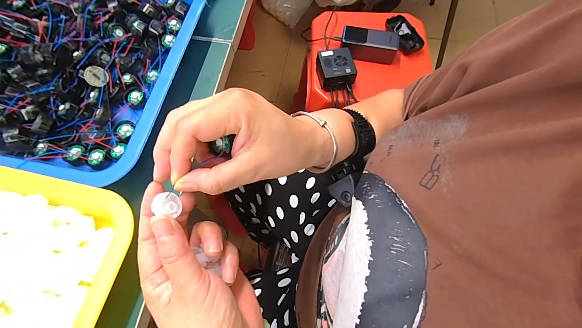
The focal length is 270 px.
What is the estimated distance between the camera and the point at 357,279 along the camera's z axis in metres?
0.19

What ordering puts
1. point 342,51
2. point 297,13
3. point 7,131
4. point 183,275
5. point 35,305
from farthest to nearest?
point 297,13 > point 342,51 > point 7,131 > point 35,305 > point 183,275

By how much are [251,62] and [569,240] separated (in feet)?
4.10

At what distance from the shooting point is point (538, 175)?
153mm

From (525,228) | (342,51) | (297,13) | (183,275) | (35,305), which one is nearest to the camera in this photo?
(525,228)

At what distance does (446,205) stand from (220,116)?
6.38 inches

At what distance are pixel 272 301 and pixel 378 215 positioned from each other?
0.28 metres

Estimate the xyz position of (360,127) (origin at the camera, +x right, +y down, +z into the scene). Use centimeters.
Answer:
(7.3, -3.9, 28.4)

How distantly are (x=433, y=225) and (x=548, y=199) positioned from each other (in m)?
0.06

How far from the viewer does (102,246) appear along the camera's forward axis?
0.22m

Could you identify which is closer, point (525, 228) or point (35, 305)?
point (525, 228)

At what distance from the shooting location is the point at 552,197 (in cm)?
14.6

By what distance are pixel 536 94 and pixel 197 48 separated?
0.32m

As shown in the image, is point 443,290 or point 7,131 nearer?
point 443,290

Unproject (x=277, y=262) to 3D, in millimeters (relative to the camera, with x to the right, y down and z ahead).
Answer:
(-29, 202, 555)

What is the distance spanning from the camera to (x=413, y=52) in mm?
643

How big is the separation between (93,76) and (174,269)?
0.22m

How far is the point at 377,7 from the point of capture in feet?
3.81

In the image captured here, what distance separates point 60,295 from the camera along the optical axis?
8.21 inches

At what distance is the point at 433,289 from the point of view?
163 millimetres

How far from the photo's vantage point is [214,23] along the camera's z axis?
33.5 cm

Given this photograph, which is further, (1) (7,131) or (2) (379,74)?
(2) (379,74)

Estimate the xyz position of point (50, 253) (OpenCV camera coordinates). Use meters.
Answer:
(-0.194, 0.072, 0.218)
